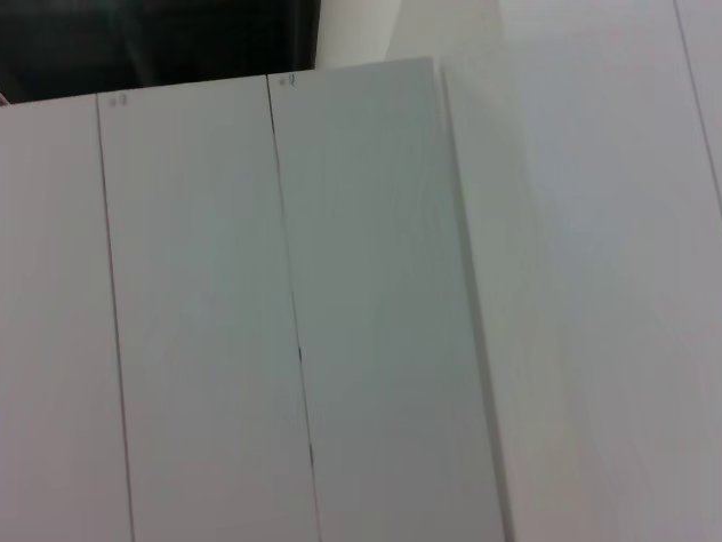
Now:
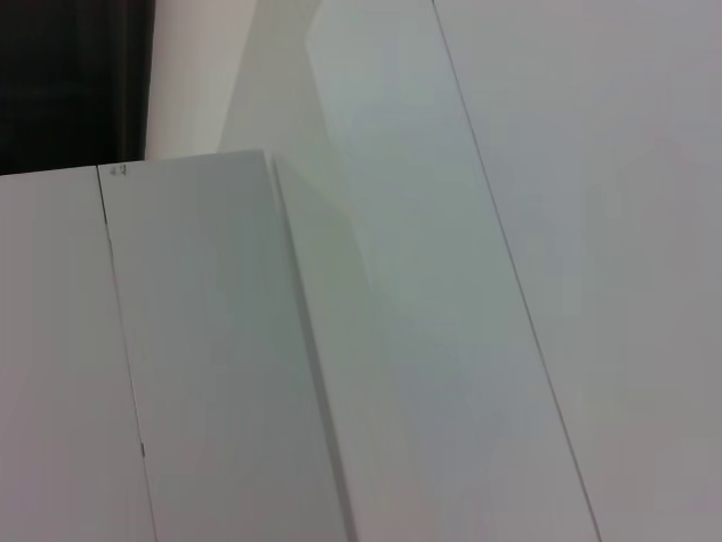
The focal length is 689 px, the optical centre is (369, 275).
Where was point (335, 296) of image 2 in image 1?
[499, 222]
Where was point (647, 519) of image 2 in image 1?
out of view
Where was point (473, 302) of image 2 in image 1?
[664, 243]
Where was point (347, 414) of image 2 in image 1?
[504, 346]
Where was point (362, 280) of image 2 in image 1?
[531, 207]
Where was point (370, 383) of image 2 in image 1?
[531, 318]
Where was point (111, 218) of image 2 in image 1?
[278, 130]
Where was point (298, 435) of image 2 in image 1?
[451, 360]
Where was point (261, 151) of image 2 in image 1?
[430, 60]
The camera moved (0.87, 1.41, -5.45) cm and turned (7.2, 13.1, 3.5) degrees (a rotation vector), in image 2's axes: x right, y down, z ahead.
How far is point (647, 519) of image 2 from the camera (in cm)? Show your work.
Same point in image 1: out of view, so can't triangulate
Estimated depth ≈ 56.6 cm
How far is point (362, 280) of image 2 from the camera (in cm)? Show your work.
Same point in image 1: (531, 207)
Lens distortion: small
With the camera's turn undone = (531, 207) rotated by (-7.2, -13.1, -3.5) degrees = (368, 290)
Shift in y = 290 − 280 = 10 px
Pixels from centre = 290 − 275 = 15 px
Depth = (focal length × move down − pixels from centre × move ahead) ÷ shift = (689 × 1.41 − 15 × (-5.45)) ÷ 10 = (971.49 − (-81.75)) ÷ 10 = 1053.24 ÷ 10 = 105.3 cm
